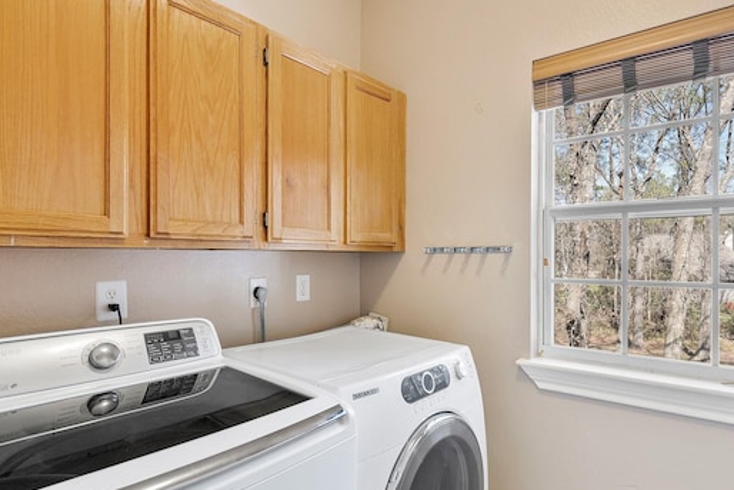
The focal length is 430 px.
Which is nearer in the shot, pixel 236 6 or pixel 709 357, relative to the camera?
pixel 709 357

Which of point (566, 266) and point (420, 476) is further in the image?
point (566, 266)

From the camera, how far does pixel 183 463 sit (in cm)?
75

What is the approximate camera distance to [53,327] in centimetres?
135

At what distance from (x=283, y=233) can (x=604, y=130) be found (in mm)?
1340

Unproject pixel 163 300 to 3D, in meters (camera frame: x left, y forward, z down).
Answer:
(0.75, 1.60, 0.21)

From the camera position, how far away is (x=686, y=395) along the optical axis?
1.36 metres

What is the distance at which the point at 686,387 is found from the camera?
1.35 meters

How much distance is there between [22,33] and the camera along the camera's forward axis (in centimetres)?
104

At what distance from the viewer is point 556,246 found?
1.79 metres

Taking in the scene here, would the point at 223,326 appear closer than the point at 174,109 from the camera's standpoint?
No

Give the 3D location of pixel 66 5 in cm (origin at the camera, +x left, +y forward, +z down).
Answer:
(75, 111, -60)

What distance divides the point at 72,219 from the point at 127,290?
48cm

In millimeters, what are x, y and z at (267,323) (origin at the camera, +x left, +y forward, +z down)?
(441, 1922, 353)

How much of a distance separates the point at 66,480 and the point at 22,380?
1.68ft

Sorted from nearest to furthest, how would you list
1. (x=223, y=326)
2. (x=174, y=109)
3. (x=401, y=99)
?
(x=174, y=109) < (x=223, y=326) < (x=401, y=99)

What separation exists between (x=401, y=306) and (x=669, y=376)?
45.2 inches

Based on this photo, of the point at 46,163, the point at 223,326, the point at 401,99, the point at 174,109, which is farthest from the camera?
the point at 401,99

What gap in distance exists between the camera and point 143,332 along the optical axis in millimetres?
1314

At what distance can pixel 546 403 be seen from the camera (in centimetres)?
168

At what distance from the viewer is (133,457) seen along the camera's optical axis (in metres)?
0.78

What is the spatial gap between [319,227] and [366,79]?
2.40 feet

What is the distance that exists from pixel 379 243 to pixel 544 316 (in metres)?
0.79
